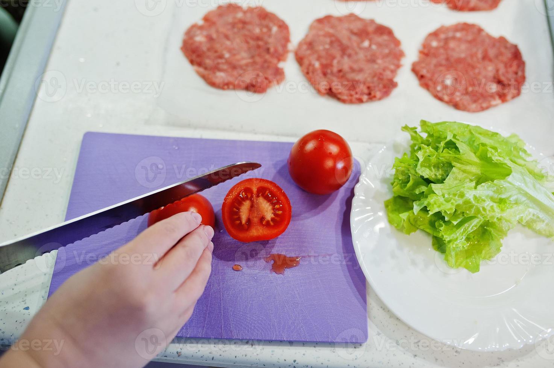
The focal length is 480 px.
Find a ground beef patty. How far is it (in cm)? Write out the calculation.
Position in the image: (469, 67)
Opposite edges: (419, 56), (524, 79)
Apparent span = sqrt((524 - 419)^2 + (79 - 56)^2) = 107 px
True span: about 12.7 cm
Distance from the camera = focal length * true span / apparent span = 480 * 12.7 / 107 = 57.0 cm
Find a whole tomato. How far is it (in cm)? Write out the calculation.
Position in the image: (321, 162)
Opposite edges: (294, 180), (347, 143)
Apparent span = sqrt((347 - 294)^2 + (180 - 143)^2) = 65 px
True span: about 5.9 cm
Distance from the camera = focal length * true span / apparent span = 480 * 5.9 / 65 = 43.6 cm
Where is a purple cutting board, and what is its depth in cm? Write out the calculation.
Position in the image: (228, 290)
Opposite edges: (77, 162), (365, 308)
Apparent span = sqrt((365 - 77)^2 + (308 - 162)^2) = 323 px
True span: about 29.6 cm
Distance from the camera = focal length * true span / apparent span = 480 * 29.6 / 323 = 44.0 cm
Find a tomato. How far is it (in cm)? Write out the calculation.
Position in the image: (256, 210)
Opposite edges: (221, 215), (290, 205)
Apparent span = sqrt((290 - 221)^2 + (215 - 205)^2) = 70 px
True span: about 6.1 cm
Distance from the camera = focal length * true span / apparent span = 480 * 6.1 / 70 = 41.8 cm
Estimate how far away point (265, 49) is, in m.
0.56
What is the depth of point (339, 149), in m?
0.43
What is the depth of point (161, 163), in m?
0.47
